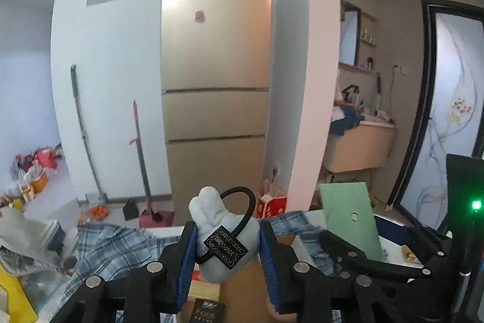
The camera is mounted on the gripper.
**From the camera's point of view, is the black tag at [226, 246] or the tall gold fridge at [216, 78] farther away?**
the tall gold fridge

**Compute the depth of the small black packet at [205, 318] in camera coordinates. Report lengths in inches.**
about 10.1 inches

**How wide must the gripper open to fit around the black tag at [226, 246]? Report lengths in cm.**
about 2.0 centimeters

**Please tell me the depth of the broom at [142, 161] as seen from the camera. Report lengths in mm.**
about 1202 millimeters

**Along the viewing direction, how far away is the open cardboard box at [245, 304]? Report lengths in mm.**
about 301 millimeters

